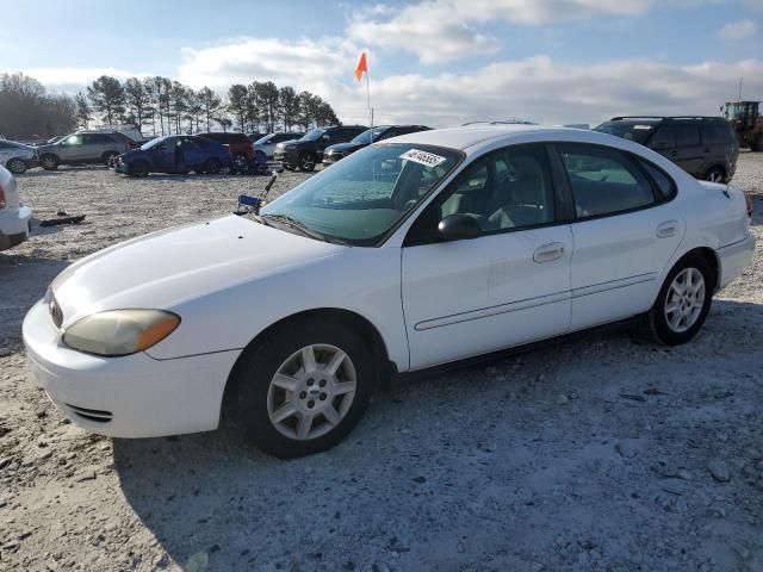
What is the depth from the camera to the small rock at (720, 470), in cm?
278.9
